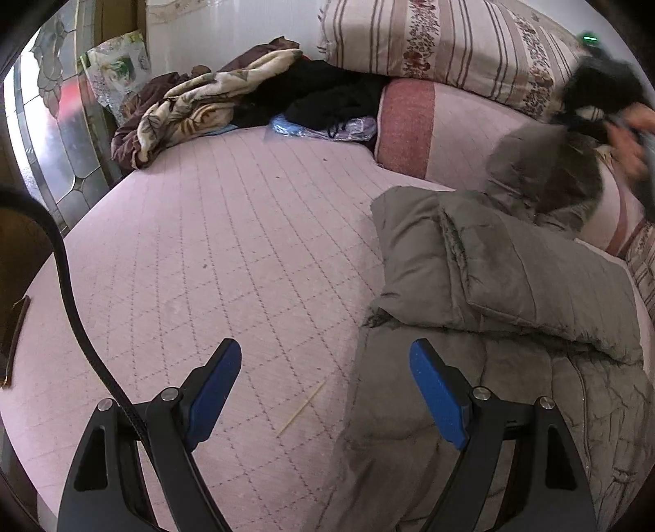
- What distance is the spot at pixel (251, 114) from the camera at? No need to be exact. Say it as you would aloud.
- five hundred twenty-five millimetres
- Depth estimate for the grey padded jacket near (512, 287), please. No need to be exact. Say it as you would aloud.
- one hundred sixty-three millimetres
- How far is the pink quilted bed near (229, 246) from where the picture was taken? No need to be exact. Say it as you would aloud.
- two hundred seventy-nine millimetres
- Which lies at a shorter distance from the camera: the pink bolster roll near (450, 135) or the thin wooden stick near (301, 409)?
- the thin wooden stick
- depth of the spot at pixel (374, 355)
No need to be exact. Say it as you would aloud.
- one hundred seventy-two millimetres
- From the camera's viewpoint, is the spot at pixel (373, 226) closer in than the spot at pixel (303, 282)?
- no
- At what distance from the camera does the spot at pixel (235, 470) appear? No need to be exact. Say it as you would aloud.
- one hundred thirty-one millimetres
